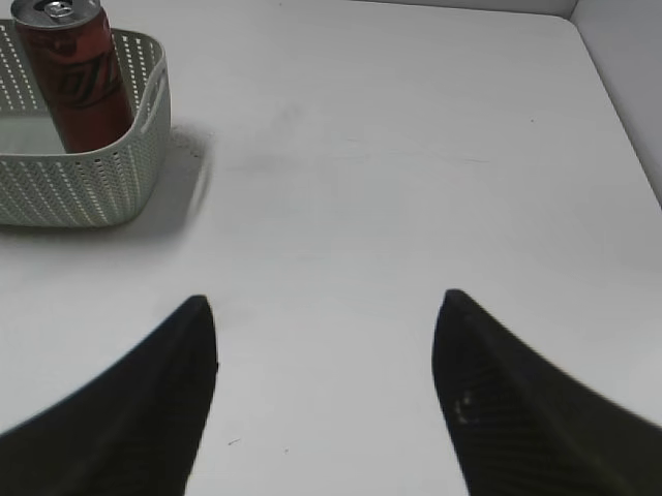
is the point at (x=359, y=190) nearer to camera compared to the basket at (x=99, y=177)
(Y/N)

N

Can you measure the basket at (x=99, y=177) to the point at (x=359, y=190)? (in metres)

About 0.199 meters apart.

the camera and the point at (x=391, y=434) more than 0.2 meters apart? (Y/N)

Y

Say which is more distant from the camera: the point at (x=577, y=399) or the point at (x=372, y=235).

The point at (x=372, y=235) is the more distant one.

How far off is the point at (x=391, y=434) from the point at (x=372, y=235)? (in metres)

Somewhere around 0.151 meters.

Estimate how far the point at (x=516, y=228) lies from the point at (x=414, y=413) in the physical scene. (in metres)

Somewhere around 0.179 meters.

